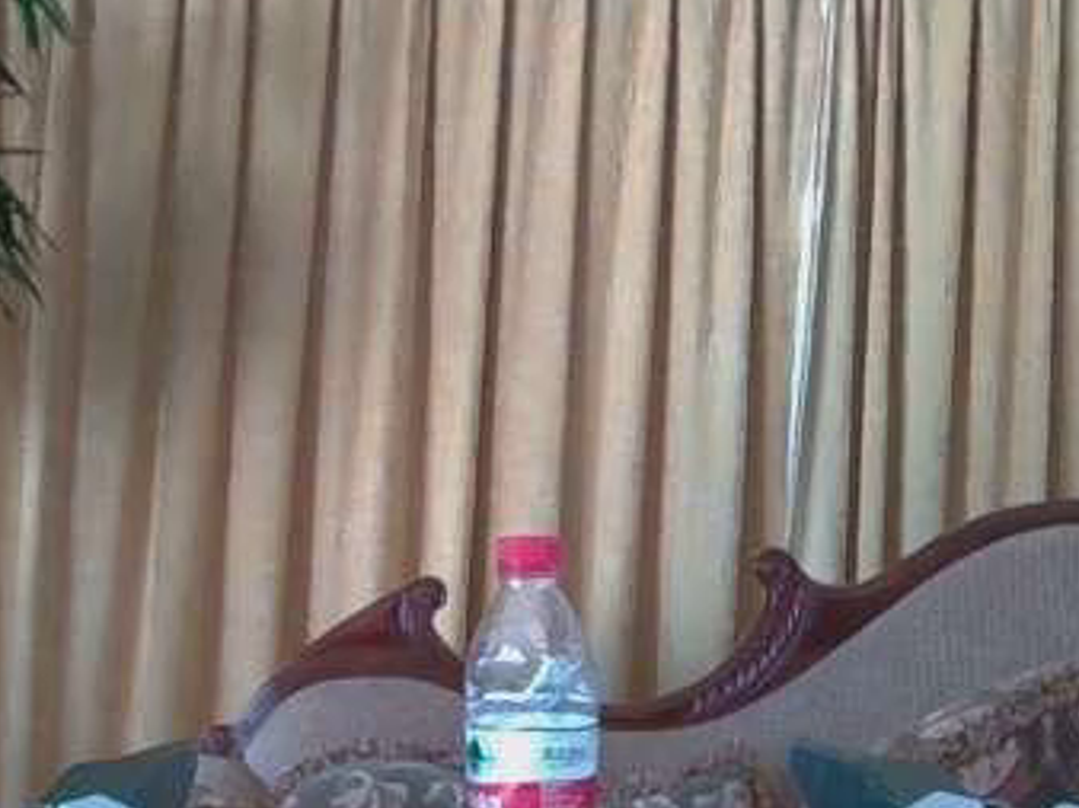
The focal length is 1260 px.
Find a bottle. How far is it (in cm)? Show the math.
Location: (531, 681)
Opposite edges: (467, 702), (598, 702)
Span in the image = 598 - 467 = 131 px
True span ≈ 6.2 cm
Distance = focal length · true span / span in the image = 1260 · 6.2 / 131 = 59.6 cm
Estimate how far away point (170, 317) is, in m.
2.60
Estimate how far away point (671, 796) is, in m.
1.79
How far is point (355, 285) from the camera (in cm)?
260.1
